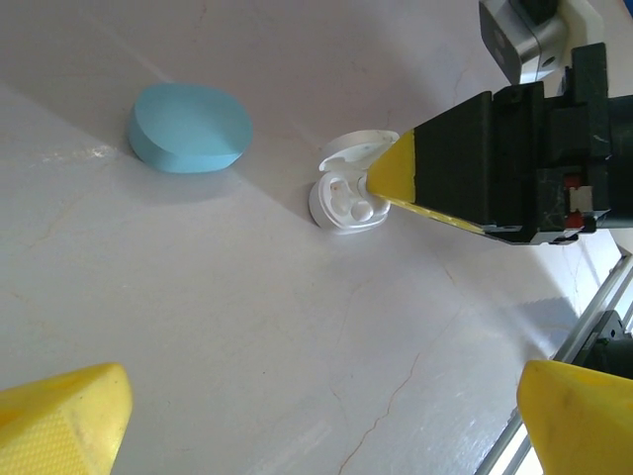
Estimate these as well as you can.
In a straight line, how far is the blue case at (189,127) from the fingertips? In centimetres, please. Leave out the unit. Answer: 14.0
The white case at (348,197) - right of the hand or not? (Y/N) Answer: Y
Along the gripper's forward direction, how far do the fingertips have left to the white case at (348,197)? In centimetres, please. Leave out the unit. Answer: 16.1
